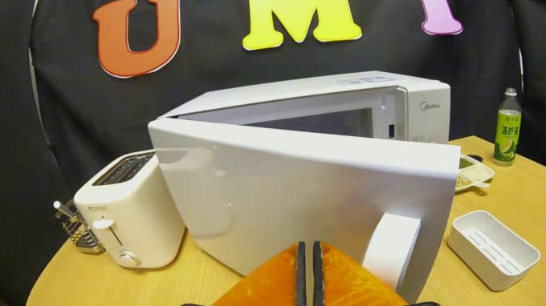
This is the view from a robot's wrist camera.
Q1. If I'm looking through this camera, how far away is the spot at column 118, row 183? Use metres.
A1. Somewhere near 0.333m.

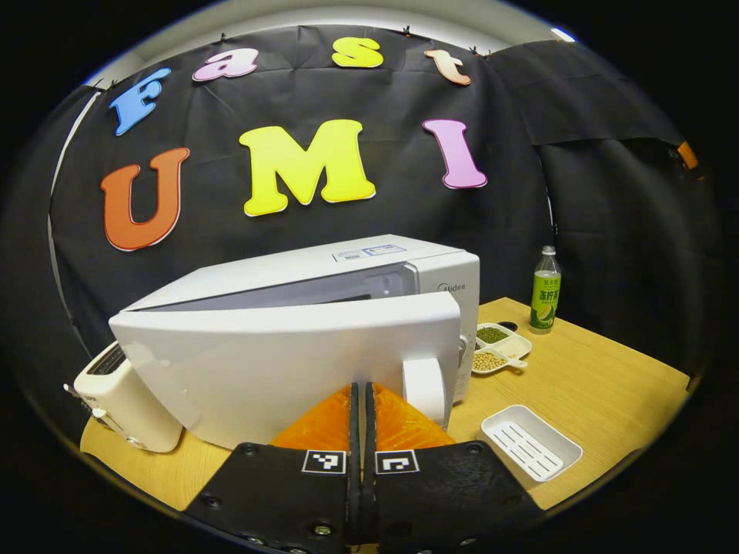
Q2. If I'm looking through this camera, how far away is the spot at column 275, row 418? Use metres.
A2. Somewhere near 0.137m.

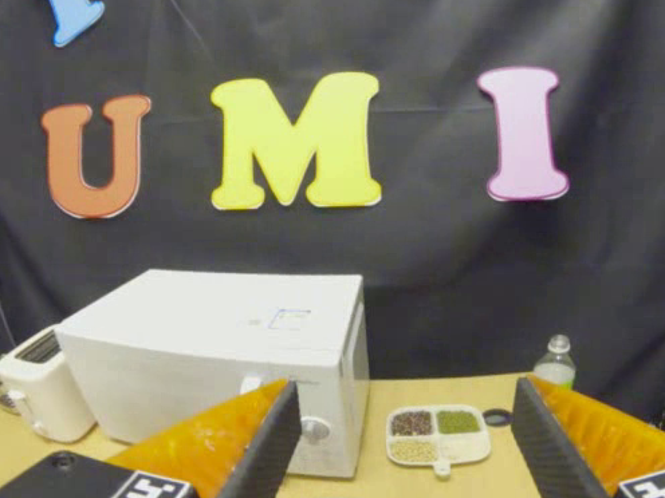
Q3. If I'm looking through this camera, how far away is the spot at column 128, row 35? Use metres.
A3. Somewhere near 0.768m.

